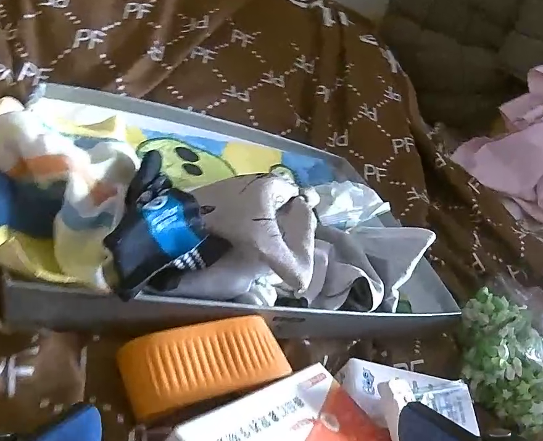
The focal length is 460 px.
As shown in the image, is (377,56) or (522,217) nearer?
(522,217)

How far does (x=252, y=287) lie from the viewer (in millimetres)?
272

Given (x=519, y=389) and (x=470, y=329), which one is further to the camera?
(x=470, y=329)

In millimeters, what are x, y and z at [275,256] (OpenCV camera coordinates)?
(2, 20, 261)

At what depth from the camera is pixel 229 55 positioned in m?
0.572

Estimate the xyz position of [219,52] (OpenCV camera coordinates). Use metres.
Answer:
(-0.063, -0.219, 0.565)

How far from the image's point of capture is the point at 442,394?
0.304 meters

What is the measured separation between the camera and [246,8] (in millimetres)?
608

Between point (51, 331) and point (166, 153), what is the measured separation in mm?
243

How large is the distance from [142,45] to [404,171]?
0.359m

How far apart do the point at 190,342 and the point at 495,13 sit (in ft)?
2.835

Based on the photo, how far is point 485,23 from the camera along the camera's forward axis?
782mm

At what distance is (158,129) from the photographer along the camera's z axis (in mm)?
443

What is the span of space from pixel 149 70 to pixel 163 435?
40.4 centimetres

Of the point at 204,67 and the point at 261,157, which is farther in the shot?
the point at 204,67

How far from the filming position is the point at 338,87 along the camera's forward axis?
64.6 cm

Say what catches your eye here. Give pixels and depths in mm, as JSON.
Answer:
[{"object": "grey tray", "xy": [183, 306], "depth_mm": 242}, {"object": "orange ribbed lid", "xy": [198, 364], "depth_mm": 221}, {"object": "striped pale sock", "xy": [95, 190], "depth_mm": 243}]

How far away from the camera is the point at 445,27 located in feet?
2.724
